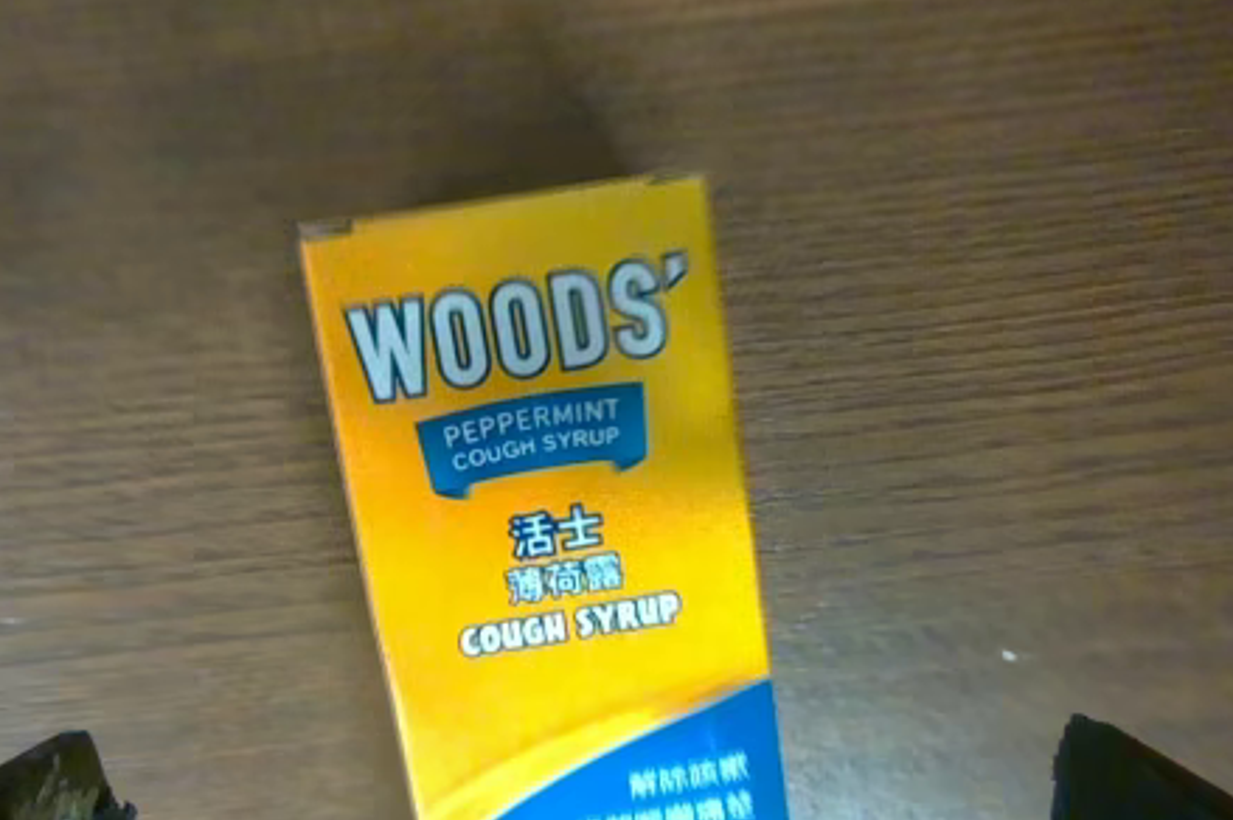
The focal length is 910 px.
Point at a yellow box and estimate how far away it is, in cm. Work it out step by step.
Position in the image: (518, 313)
Edges: (371, 614), (752, 563)
Size in the image = sqrt((752 - 371)**2 + (614 - 563)**2) = 384 px
Actual size ~ 5.4 cm
Depth = focal length * actual size / size in the image = 910 * 5.4 / 384 = 12.8 cm
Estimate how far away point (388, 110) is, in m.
0.162
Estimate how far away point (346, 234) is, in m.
0.122
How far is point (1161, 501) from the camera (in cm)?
17.6
